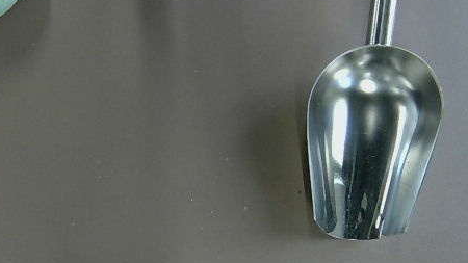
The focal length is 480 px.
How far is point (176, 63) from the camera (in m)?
0.40
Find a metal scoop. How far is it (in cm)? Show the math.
Location: (377, 99)
Edges: (318, 77), (435, 77)
Size in the image = 435 - 318 = 117 px
True size ≈ 8.2 cm
Distance from the camera = focal length * true size / size in the image = 480 * 8.2 / 117 = 33.6 cm
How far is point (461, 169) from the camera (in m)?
0.39
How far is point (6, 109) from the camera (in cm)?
40.6
